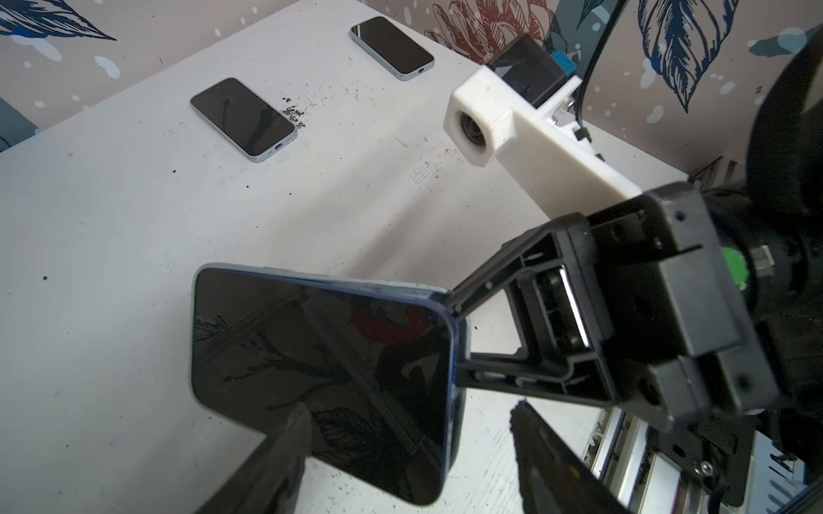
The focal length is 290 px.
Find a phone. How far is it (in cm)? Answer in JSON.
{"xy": [235, 111], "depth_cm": 39.5}
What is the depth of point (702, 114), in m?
0.400
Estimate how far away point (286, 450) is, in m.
0.076
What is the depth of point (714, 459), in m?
0.242
